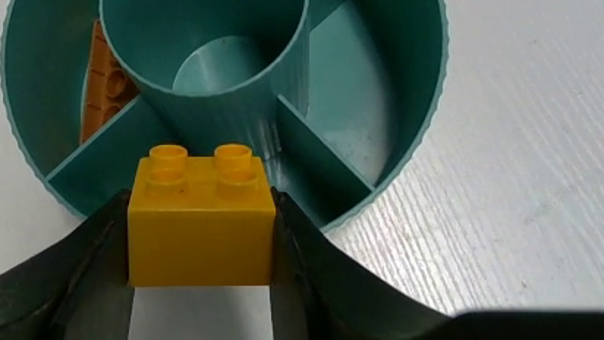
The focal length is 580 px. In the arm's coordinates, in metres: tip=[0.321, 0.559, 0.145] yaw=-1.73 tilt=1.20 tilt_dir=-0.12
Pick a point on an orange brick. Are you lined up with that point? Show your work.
Orange brick: at (200, 219)
Where the gripper would land if lowered straight down: (204, 206)
Offset right in the picture: about 0.002 m
Offset up in the picture: about -0.008 m
Picture right, in the arm's axes = (cos(yaw), sin(yaw)) = (cos(-1.73), sin(-1.73)) = (-0.159, -0.987)
Picture up, in the arm's axes = (-sin(yaw), cos(yaw)) = (0.987, -0.159)
Move = offset right * picture right + offset up * picture up = 0.002 * (-0.159, -0.987) + (-0.008) * (0.987, -0.159) = (-0.008, -0.001) m
Target = tip + move = (0.321, 0.559) + (-0.008, -0.001) = (0.313, 0.558) m
Length of the move = sqrt((-0.008)^2 + (-0.001)^2) = 0.008 m
Lined up (within 0.02 m)? 0.008 < 0.02, so yes
